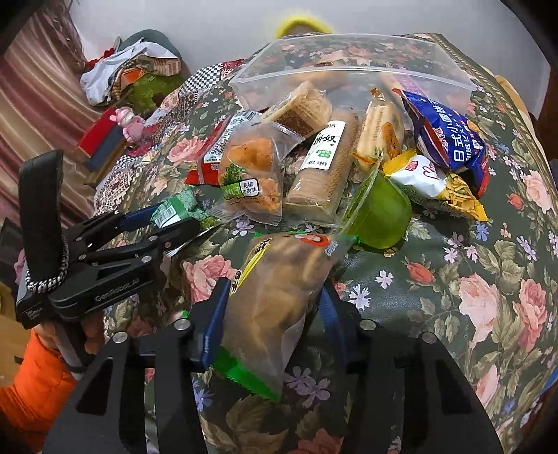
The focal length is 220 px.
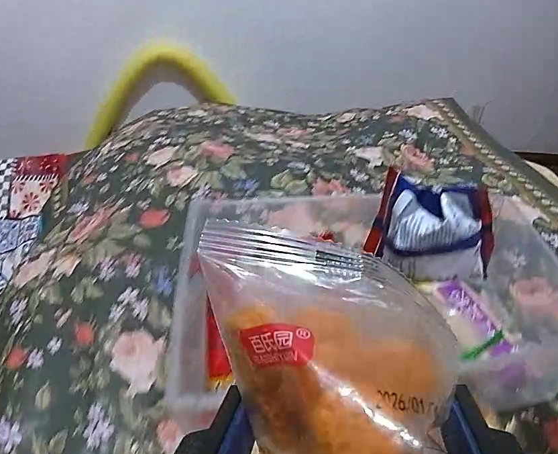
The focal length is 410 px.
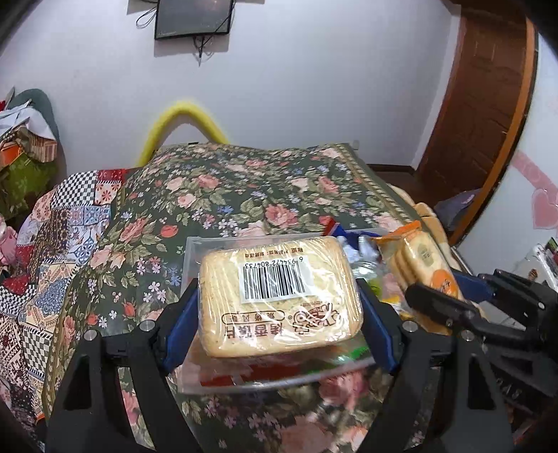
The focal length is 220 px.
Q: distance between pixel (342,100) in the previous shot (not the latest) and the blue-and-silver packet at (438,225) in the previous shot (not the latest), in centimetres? About 132.8 cm.
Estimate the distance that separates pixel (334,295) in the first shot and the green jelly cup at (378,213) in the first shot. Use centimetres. They're about 5.3 cm apart.
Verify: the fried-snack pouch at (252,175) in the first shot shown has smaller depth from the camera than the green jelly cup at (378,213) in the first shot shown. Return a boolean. False
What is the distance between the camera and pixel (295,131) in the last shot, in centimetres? Maybe 138.6 cm.
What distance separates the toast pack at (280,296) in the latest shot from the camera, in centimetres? Roughly 9.2 cm from the viewpoint.
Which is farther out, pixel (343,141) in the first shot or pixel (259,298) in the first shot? Probably pixel (343,141) in the first shot.
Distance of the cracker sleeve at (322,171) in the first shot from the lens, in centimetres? Around 14.2 cm.
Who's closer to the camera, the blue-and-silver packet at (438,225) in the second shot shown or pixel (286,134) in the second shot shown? It's the blue-and-silver packet at (438,225) in the second shot shown.
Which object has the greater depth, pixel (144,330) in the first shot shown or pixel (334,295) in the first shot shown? My answer is pixel (144,330) in the first shot shown.
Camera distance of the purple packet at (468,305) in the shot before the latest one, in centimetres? Close to 26.9 cm.
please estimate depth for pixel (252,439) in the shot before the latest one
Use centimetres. Approximately 9.1 cm.
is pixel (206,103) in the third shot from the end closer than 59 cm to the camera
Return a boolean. True
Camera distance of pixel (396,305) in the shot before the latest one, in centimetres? Pixel (396,305) in the shot before the latest one sits about 10.0 cm away.
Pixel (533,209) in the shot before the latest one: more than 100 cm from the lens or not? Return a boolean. False
